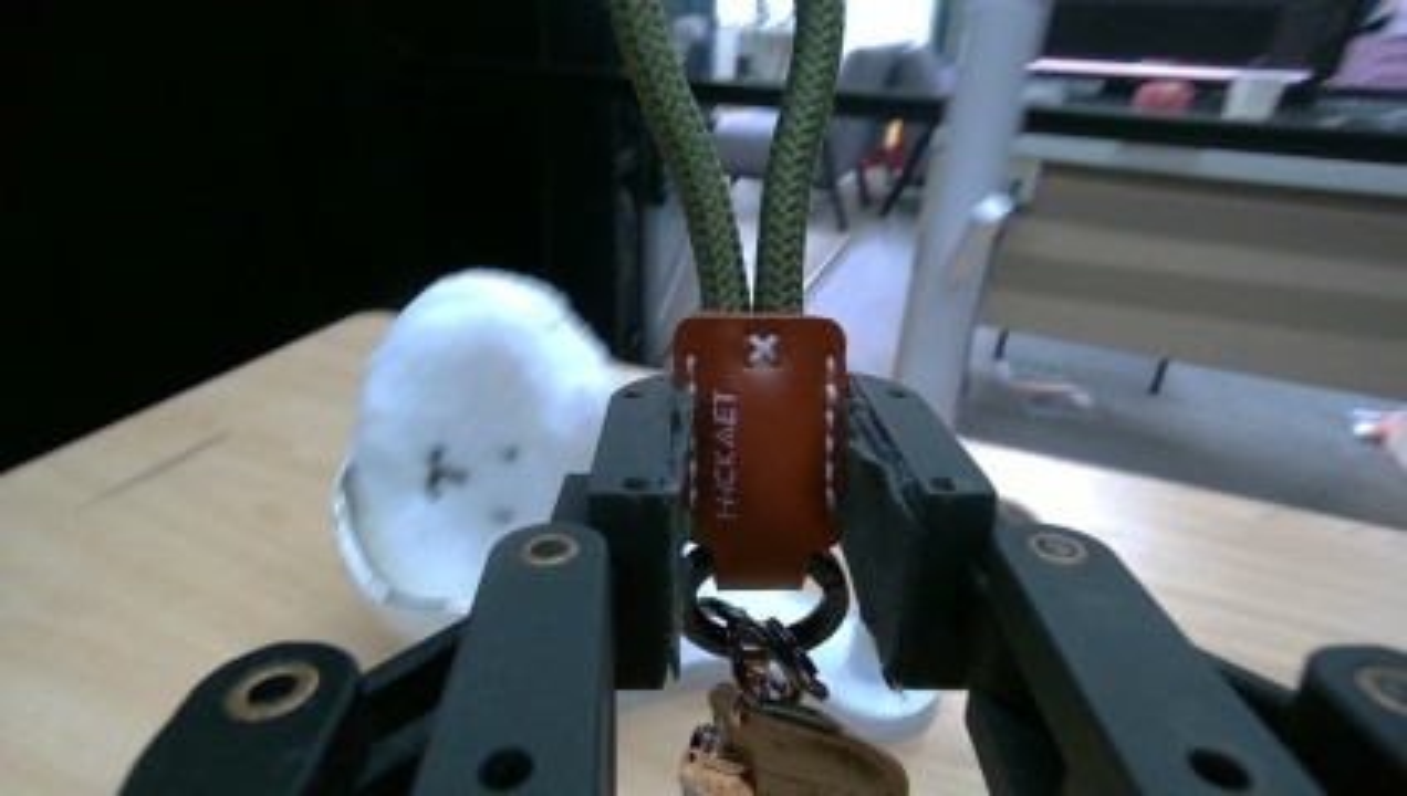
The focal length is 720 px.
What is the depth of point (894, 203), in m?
3.766
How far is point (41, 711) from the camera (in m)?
0.288
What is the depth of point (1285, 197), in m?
1.240
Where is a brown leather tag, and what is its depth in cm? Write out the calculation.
Position in the image: (758, 363)
Opposite edges: (759, 316), (759, 585)
Size in the image = 585 − 316 = 269 px
Actual size ≈ 3.6 cm
Depth = focal length × actual size / size in the image = 720 × 3.6 / 269 = 9.6 cm
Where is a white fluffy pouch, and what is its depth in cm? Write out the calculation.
Position in the image: (489, 386)
Opposite edges: (351, 569), (565, 302)
Size in the image = √((565 − 351)² + (569 − 302)²) = 342 px
Actual size ≈ 12.6 cm
Depth = focal length × actual size / size in the image = 720 × 12.6 / 342 = 26.5 cm
